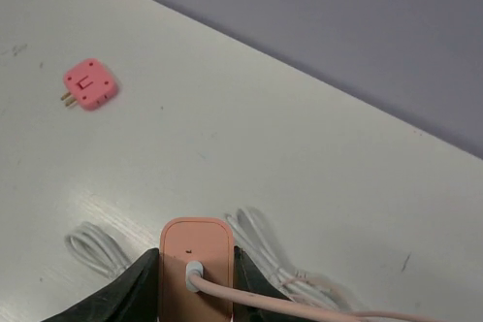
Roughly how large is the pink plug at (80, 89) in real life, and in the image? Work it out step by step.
Actual span: about 7.3 cm
Opposite edges: (65, 101), (108, 71)
Span in pixels = sqrt((108 - 65)^2 + (101 - 71)^2) = 52 px
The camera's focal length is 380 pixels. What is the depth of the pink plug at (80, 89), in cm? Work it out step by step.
Distance = focal length * actual span / span in pixels = 380 * 7.3 / 52 = 53.3 cm
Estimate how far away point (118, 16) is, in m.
0.565
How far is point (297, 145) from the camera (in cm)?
48.9
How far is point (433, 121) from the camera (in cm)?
47.0
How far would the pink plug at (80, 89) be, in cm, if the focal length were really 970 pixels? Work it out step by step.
Distance = focal length * actual span / span in pixels = 970 * 7.3 / 52 = 136.2 cm
